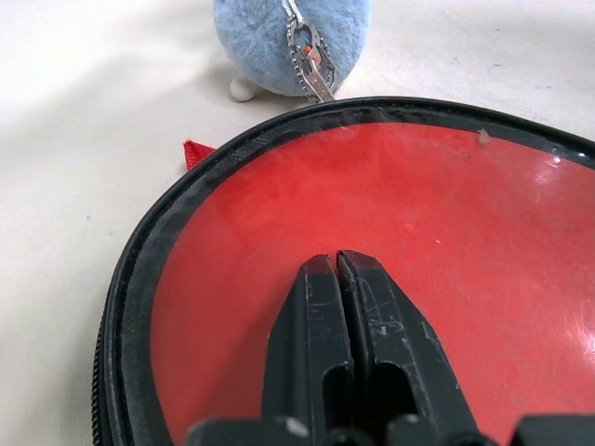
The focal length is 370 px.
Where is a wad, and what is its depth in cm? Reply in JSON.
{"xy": [280, 37], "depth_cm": 15.5}
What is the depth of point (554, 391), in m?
0.090
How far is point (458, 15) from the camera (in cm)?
25.9
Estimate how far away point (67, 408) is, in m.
0.102
